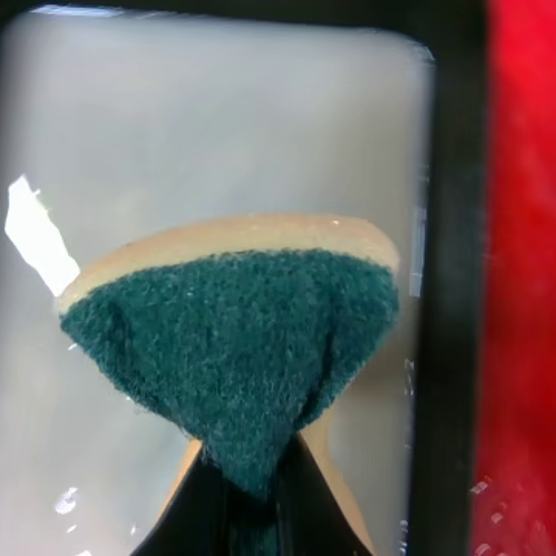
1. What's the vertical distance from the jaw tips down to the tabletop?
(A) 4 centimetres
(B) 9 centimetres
B
